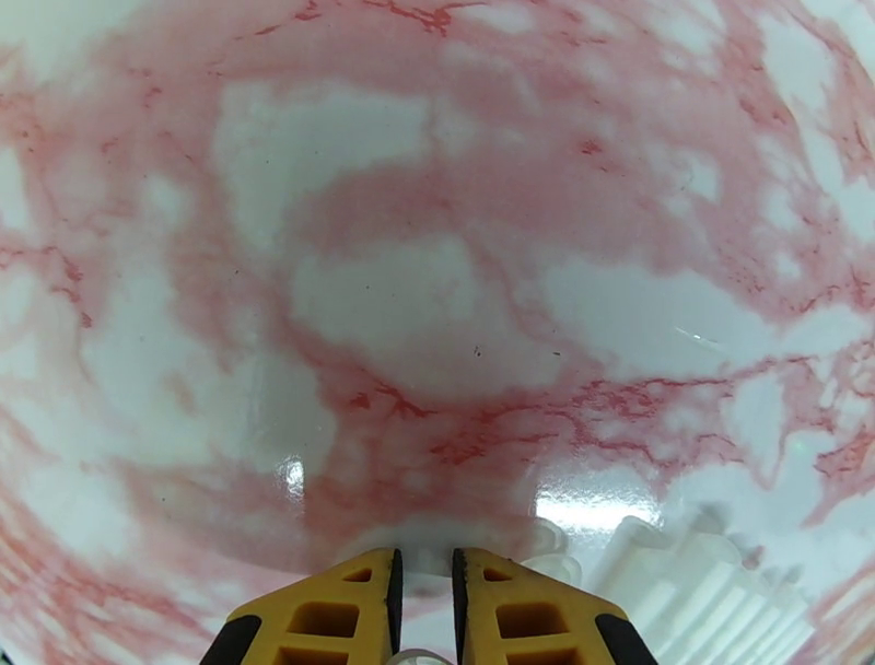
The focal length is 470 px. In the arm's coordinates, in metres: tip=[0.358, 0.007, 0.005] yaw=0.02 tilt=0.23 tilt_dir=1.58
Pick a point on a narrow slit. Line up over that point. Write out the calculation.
Narrow slit: at (424, 579)
Spot straight below the gripper: (438, 563)
Error right in the image ~ -0.003 m
Error up in the image ~ -0.005 m
Image right, in the arm's axes = (cos(yaw), sin(yaw)) = (cos(0.02), sin(0.02)) = (1.000, 0.020)
Image up, in the arm's axes = (-sin(yaw), cos(yaw)) = (-0.020, 1.000)
Move = error right * image right + error up * image up = -0.003 * (1.000, 0.020) + (-0.005) * (-0.020, 1.000) = (-0.003, -0.005) m
Target = tip + move = (0.358, 0.007) + (-0.003, -0.005) = (0.355, 0.002) m
Length of the move = sqrt((-0.003)**2 + (-0.005)**2) = 0.006 m
Lined up already (within 0.02 m)? 0.006 < 0.02, so yes
